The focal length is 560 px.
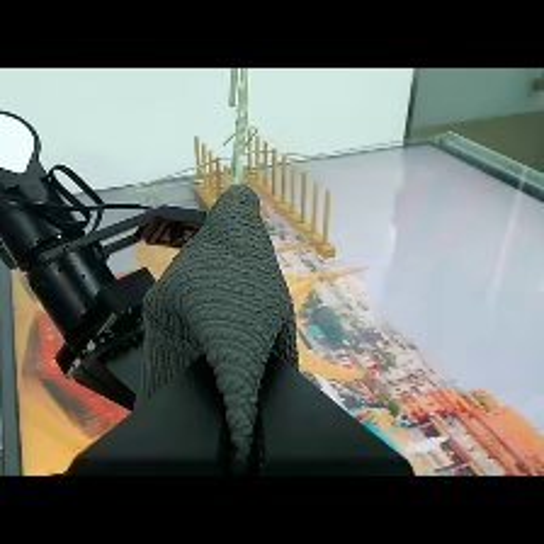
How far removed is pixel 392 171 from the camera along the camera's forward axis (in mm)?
1293

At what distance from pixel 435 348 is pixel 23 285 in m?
0.608

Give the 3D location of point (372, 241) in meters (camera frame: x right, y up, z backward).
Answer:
(0.241, 0.106, -0.982)

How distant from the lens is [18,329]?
0.760 meters

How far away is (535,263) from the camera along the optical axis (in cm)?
90.0

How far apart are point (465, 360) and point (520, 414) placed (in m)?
0.102

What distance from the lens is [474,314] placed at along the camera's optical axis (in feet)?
2.559

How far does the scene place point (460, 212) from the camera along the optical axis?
1.081 m

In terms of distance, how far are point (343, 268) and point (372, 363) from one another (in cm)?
24.7

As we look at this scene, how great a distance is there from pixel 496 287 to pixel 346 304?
23.6cm

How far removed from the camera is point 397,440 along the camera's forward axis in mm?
575

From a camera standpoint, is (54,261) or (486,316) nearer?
(54,261)

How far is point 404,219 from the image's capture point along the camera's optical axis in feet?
3.475

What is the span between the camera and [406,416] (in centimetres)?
60.6

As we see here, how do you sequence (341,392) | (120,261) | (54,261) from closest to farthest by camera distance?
(54,261), (341,392), (120,261)

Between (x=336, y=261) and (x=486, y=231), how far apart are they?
0.305 m

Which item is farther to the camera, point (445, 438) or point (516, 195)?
point (516, 195)

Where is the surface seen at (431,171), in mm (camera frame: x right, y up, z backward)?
(450, 302, -1287)

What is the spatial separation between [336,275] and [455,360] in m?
0.247

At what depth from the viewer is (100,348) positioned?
1.461 ft

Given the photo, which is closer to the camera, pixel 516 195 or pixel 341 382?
pixel 341 382

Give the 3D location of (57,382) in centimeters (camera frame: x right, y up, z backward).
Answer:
(-21.1, -9.5, -65.8)

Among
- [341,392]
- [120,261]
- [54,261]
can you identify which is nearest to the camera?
[54,261]
